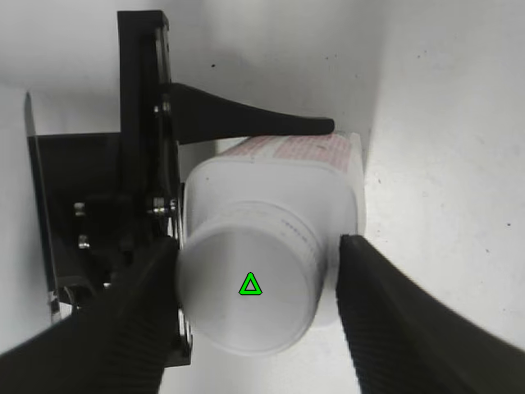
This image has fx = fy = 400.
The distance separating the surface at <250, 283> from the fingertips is 2.8 cm.
